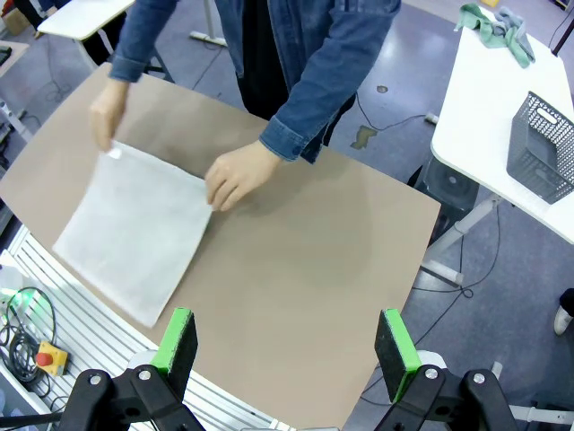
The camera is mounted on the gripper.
Question: Is the spot at pixel (39, 236) at less than 1300 mm from the camera?
Answer: yes

Question: Is the spot at pixel (447, 202) at less than 700 mm from the camera?
Answer: no

Question: Is the spot at pixel (482, 346) at less than 3000 mm from the camera?
Answer: yes

Question: Is the spot at pixel (378, 207) at less than 2000 mm from the camera?
Answer: yes

Question: Is the spot at pixel (290, 168) at less than 1500 mm from the camera?
Answer: yes

